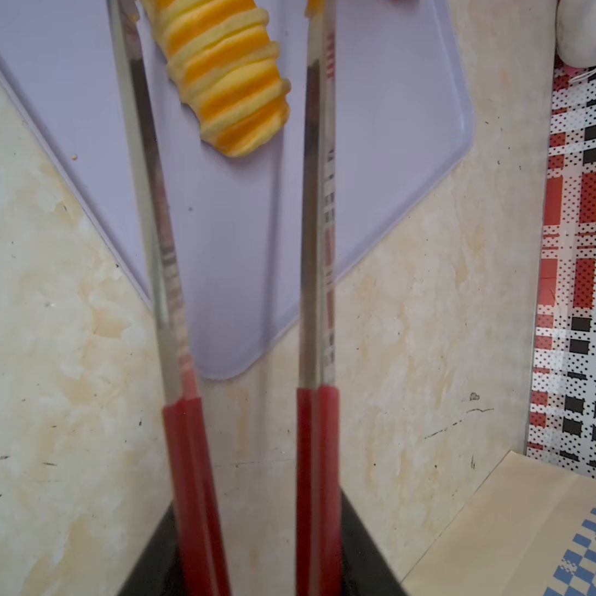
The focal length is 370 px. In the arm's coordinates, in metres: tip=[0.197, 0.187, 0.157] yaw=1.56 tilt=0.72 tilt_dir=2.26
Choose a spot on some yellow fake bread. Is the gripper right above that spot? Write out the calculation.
Yellow fake bread: at (207, 17)
Where the gripper would land: (112, 385)
Error right in the picture ≈ 0.039 m
Error up in the picture ≈ 0.185 m
Picture right, in the arm's axes = (cos(yaw), sin(yaw)) = (cos(1.56), sin(1.56)) = (0.011, 1.000)
Picture up, in the arm's axes = (-sin(yaw), cos(yaw)) = (-1.000, 0.011)
Move = error right × picture right + error up × picture up = 0.039 × (0.011, 1.000) + 0.185 × (-1.000, 0.011) = (-0.185, 0.041) m
Target = tip + move = (0.197, 0.187) + (-0.185, 0.041) = (0.012, 0.228) m
Distance to move = √((-0.185)² + 0.041²) = 0.189 m
Lined up (within 0.02 m)? 0.189 ≥ 0.02, so no
